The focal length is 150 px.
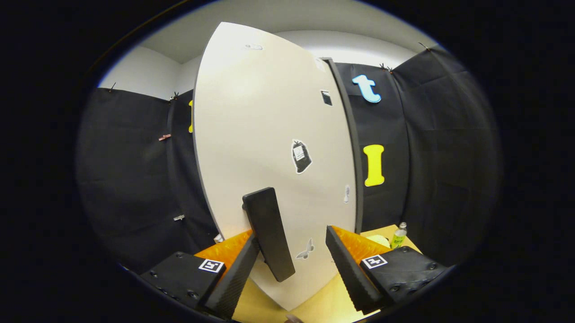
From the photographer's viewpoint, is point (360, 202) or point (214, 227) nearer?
point (360, 202)

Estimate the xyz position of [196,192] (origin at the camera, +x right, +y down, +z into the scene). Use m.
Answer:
(-0.691, 0.207, 0.898)

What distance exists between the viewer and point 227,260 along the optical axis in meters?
0.078

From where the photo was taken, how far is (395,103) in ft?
2.717

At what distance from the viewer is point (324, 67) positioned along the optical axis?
0.316 metres

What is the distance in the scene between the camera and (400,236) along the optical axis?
1.525 feet

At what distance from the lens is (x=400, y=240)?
0.462m

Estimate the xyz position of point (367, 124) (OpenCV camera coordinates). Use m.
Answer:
(0.523, -0.335, 0.880)

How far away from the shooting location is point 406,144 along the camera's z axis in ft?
2.844

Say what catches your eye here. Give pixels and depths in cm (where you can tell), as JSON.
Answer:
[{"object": "long black bar-shaped handle", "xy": [268, 233]}, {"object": "pale yellow wooden tabletop", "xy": [328, 300]}, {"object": "green label", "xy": [397, 239], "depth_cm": 47.2}]

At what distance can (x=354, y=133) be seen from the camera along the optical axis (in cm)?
36.9

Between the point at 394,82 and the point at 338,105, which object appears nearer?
the point at 338,105

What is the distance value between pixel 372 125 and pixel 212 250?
108.8cm

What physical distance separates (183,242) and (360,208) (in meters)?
1.275

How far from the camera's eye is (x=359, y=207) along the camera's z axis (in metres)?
0.394

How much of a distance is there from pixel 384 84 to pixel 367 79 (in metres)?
0.160

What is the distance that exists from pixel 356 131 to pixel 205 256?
1.401 feet

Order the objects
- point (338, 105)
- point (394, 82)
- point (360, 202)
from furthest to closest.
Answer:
point (394, 82) → point (360, 202) → point (338, 105)
